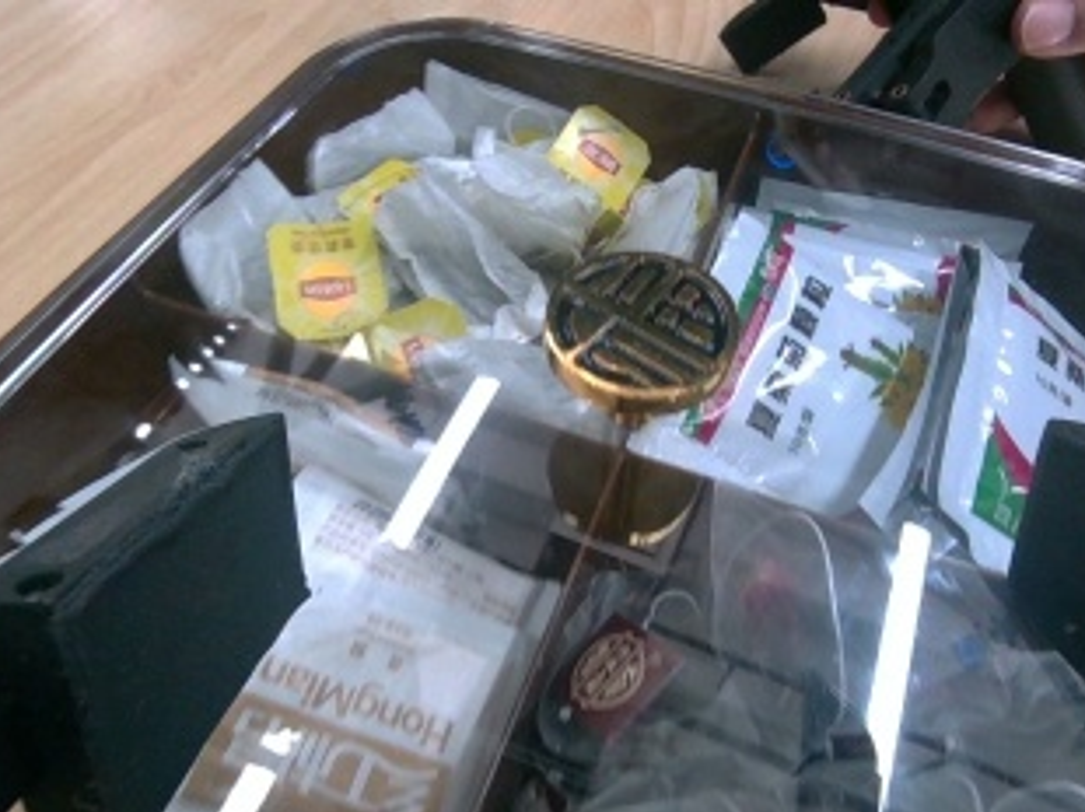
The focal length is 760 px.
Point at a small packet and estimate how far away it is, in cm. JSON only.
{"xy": [323, 253], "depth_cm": 20.0}
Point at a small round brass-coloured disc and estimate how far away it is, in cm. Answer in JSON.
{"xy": [642, 320], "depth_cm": 12.6}
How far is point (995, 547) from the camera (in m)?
0.149
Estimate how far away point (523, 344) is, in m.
0.183
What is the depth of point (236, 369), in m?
0.167
